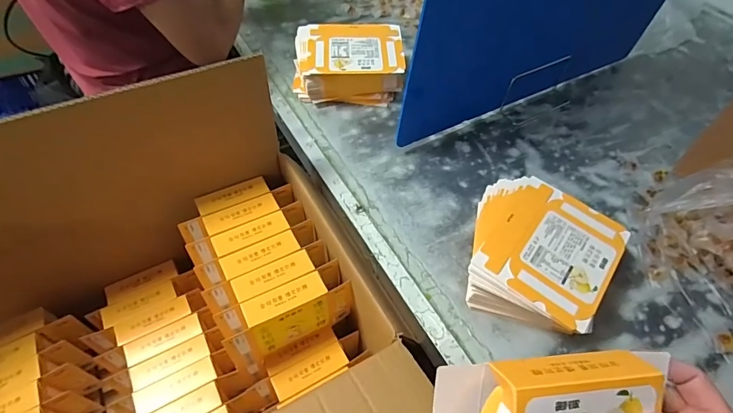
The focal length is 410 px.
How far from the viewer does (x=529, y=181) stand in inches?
22.13

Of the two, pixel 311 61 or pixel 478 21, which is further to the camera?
pixel 478 21

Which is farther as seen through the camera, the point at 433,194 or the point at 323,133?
the point at 323,133

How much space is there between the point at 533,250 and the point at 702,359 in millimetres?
239

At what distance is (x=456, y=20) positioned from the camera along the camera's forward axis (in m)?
0.992

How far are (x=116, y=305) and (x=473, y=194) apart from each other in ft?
1.859

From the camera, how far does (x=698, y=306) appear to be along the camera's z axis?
0.537 meters

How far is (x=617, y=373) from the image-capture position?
0.266 m

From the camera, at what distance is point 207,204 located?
0.600m

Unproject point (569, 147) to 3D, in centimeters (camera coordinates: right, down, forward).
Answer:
(35.5, -10.3, 72.1)

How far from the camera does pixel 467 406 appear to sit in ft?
0.929

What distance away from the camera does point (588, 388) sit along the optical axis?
0.840 feet

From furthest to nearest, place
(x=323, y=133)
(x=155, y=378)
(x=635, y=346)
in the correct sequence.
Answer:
1. (x=323, y=133)
2. (x=155, y=378)
3. (x=635, y=346)

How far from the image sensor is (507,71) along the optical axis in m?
0.995

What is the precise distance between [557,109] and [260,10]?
69.3 cm

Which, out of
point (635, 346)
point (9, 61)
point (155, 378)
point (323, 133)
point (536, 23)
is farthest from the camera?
point (9, 61)

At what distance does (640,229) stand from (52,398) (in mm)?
841

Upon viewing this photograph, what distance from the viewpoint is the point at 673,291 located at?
1.791 feet

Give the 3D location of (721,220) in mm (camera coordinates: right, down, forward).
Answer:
(492, 19, 572)

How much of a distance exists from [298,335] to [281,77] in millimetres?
497

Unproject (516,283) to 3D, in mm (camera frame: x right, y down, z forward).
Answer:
(170, 87, 466)

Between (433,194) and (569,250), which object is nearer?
(569,250)

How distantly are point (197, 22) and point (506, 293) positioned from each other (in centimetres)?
61.5
